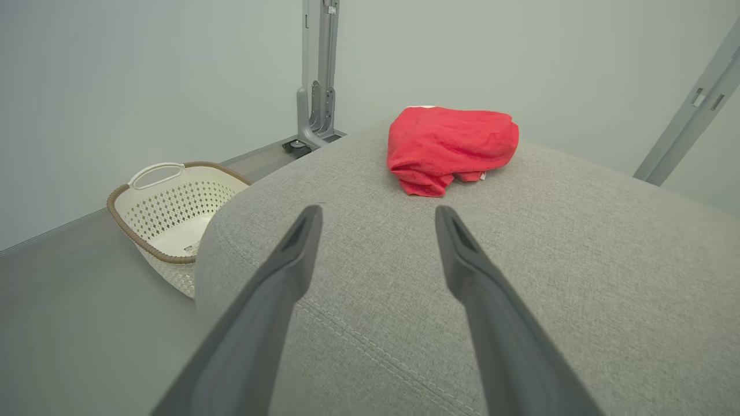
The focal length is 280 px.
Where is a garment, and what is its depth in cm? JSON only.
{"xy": [454, 145], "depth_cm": 32.3}
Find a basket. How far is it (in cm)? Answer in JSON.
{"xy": [173, 208], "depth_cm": 68.0}
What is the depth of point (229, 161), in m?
0.816
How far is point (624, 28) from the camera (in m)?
0.588
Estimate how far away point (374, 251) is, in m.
0.247
